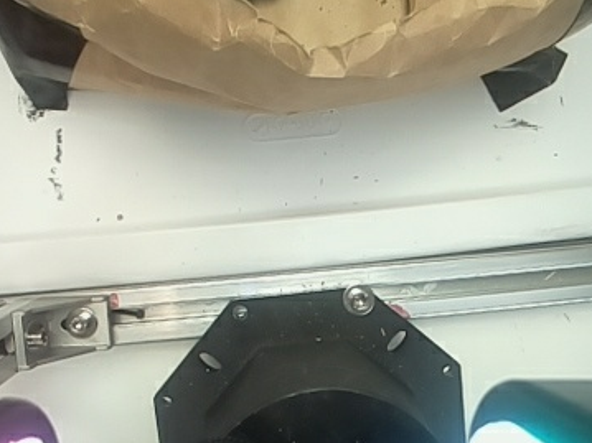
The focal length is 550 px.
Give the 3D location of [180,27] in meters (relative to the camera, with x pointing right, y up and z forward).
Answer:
(-0.033, 0.056, 0.156)

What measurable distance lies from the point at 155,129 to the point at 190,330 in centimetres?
10.6

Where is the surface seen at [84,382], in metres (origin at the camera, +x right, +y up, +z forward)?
(-0.110, -0.084, 0.272)

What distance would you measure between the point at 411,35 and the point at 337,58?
0.077 ft

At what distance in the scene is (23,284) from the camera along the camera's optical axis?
272mm

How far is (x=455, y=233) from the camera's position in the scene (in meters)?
0.286

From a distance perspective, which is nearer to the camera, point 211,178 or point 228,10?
point 228,10

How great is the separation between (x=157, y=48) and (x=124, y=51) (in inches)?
0.59

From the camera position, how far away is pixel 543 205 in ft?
0.950

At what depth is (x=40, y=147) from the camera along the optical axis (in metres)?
0.277

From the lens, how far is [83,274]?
27.4 centimetres

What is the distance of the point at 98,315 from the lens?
0.883ft

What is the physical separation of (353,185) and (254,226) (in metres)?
0.055

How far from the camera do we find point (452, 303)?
283 mm

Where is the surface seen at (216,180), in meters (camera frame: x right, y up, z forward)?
(-0.041, 0.021, 0.281)

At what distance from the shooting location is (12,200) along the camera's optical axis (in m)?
0.274

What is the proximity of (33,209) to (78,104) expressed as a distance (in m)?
0.060

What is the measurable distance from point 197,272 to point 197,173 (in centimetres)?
5.1

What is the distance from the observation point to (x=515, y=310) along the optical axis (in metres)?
0.287

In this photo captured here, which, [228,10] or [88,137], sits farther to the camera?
[88,137]
